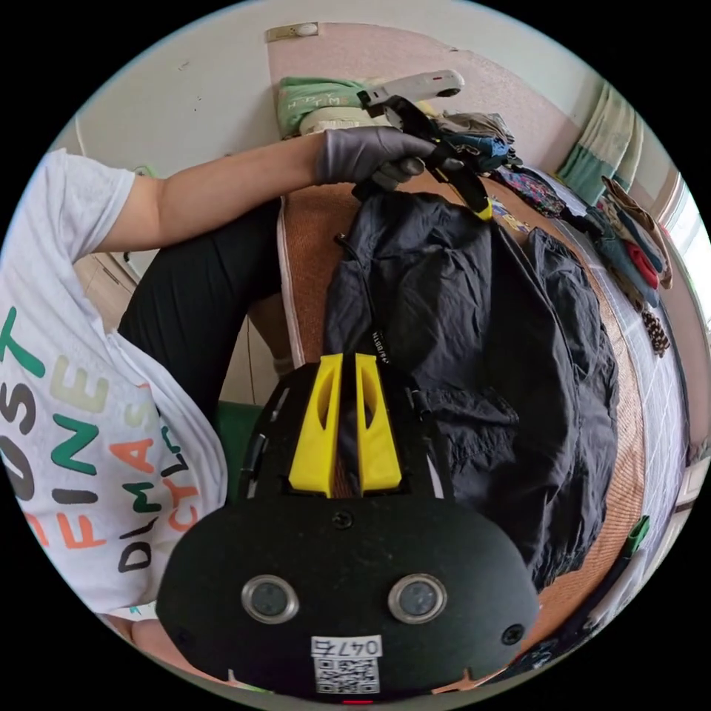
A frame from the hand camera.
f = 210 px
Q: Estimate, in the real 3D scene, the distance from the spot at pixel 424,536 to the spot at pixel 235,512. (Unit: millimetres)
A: About 52 mm apart.
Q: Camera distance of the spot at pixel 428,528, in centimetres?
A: That's 4.2 cm.
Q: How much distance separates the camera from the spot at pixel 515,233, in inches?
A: Somewhere near 15.8 in.
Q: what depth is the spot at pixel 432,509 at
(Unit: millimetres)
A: Estimated at 46 mm.
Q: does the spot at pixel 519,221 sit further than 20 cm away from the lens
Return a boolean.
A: True
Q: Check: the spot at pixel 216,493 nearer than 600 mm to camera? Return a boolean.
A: True
